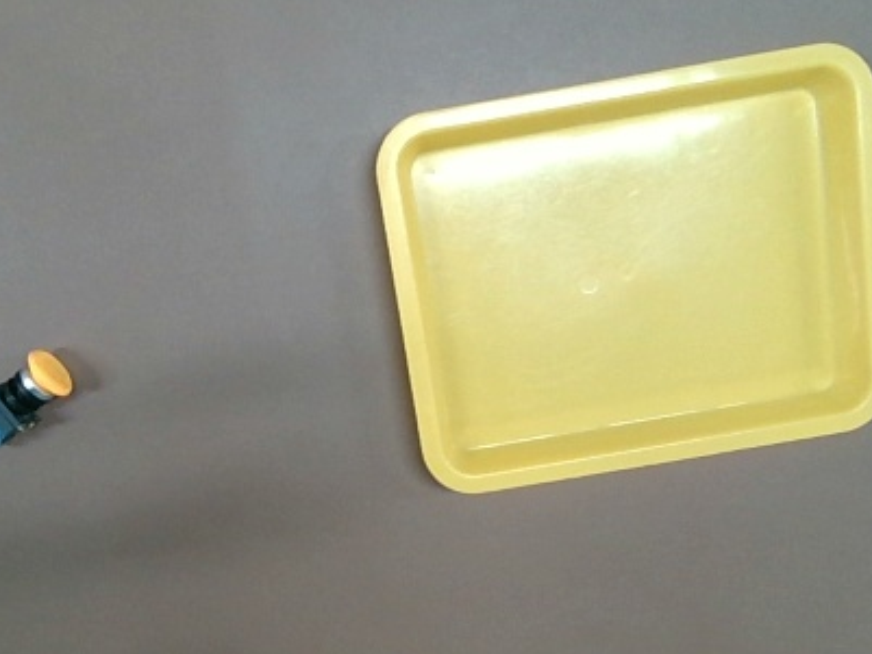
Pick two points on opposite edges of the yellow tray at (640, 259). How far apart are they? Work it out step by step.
Actual size ≈ 26.2 cm
Edges: (616, 80), (680, 457)
Apparent size = √((680 - 616)² + (457 - 80)²) = 382 px
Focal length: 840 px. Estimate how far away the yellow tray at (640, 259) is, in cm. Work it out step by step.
Distance = focal length · actual size / apparent size = 840 · 26.2 / 382 = 57.6 cm
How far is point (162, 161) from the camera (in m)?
0.582
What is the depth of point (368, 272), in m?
0.595
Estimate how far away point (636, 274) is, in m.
0.596
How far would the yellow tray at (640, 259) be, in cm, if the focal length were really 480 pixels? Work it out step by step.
Distance = focal length · actual size / apparent size = 480 · 26.2 / 382 = 32.9 cm
